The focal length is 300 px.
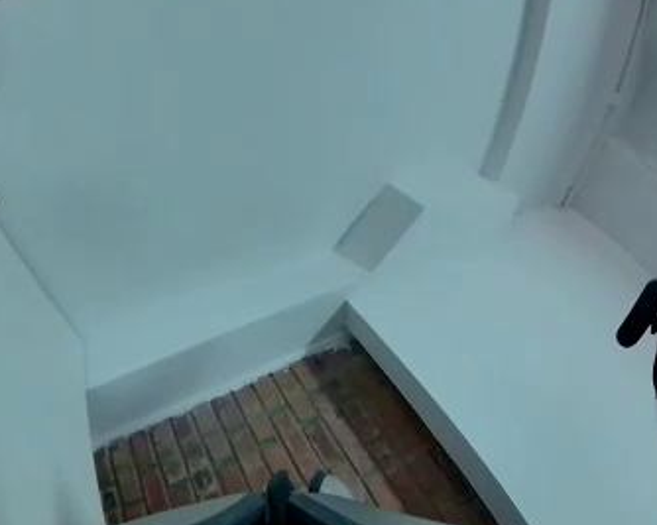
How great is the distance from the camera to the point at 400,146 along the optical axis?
764mm

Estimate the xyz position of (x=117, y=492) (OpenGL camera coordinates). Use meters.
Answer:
(-0.436, -0.460, -0.390)

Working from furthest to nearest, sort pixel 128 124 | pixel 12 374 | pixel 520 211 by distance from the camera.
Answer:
pixel 520 211 > pixel 128 124 > pixel 12 374

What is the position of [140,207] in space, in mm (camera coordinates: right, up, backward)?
(-321, 114, -472)

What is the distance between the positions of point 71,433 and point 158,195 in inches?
16.77

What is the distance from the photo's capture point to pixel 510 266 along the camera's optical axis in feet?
3.07

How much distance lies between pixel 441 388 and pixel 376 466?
21.8 centimetres

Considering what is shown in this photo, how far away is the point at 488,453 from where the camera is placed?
0.46 meters

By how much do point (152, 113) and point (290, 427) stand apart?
65.9 cm

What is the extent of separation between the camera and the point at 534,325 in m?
0.74

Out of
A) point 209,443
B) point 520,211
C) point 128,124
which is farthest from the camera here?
point 520,211

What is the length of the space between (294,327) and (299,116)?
442 mm

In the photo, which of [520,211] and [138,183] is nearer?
[138,183]

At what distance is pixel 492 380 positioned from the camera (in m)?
0.59

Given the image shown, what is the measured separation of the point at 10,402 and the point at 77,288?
0.992 feet

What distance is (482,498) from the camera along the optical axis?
1.472 ft

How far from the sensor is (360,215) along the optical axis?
31.80 inches

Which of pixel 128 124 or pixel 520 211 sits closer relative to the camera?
pixel 128 124

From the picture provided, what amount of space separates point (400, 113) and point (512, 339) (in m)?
0.59

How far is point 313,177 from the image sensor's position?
2.197 ft

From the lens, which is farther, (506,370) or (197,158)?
(506,370)

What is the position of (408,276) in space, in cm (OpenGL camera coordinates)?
(21.5, -3.2, -81.9)

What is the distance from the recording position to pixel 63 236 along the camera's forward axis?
40.0 cm
